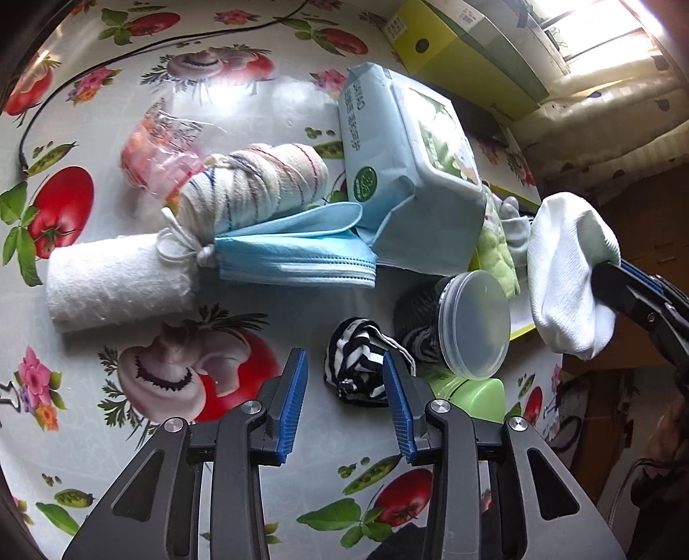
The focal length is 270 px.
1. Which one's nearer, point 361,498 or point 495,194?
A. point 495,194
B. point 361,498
B
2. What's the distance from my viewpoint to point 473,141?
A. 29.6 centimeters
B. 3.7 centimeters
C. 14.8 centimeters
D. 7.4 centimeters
A
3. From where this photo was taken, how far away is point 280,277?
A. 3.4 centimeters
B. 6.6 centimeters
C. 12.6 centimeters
C
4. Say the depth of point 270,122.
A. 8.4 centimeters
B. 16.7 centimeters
B
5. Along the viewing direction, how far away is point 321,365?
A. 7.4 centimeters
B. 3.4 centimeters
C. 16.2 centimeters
C
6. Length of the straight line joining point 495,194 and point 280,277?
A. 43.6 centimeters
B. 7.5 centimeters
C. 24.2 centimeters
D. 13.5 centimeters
C
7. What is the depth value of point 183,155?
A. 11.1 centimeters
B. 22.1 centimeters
A
